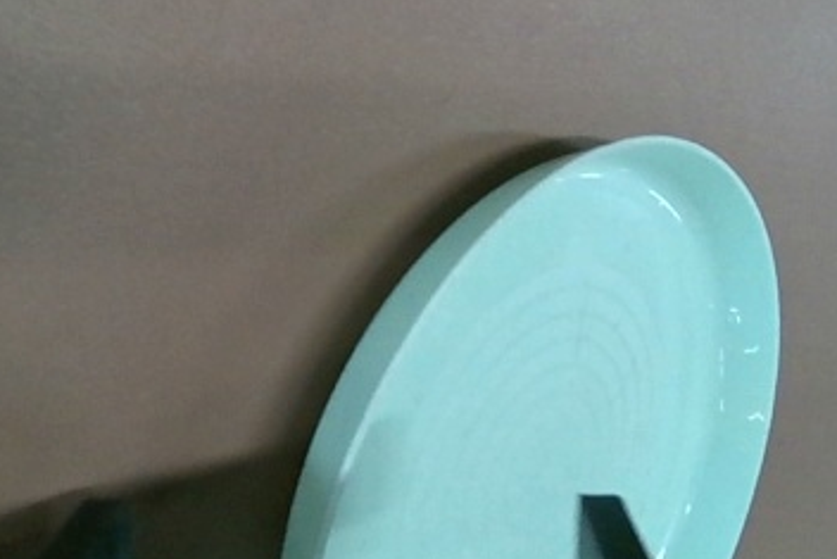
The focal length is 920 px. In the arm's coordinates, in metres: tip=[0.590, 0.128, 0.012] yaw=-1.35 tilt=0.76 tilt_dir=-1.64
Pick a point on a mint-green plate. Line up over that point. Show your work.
Mint-green plate: at (579, 343)
Going straight down, the gripper lands at: (321, 508)
Error right in the picture ≈ 0.089 m
Error up in the picture ≈ -0.001 m
Picture right, in the arm's axes = (cos(yaw), sin(yaw)) = (cos(-1.35), sin(-1.35)) = (0.219, -0.976)
Picture up, in the arm's axes = (-sin(yaw), cos(yaw)) = (0.976, 0.219)
Move = error right × picture right + error up × picture up = 0.089 × (0.219, -0.976) + (-0.001) × (0.976, 0.219) = (0.019, -0.087) m
New position = tip + move = (0.590, 0.128) + (0.019, -0.087) = (0.609, 0.041) m
Distance to move = √(0.019² + (-0.087)²) = 0.089 m
Already lined up (within 0.02 m)? 0.089 ≥ 0.02, so no
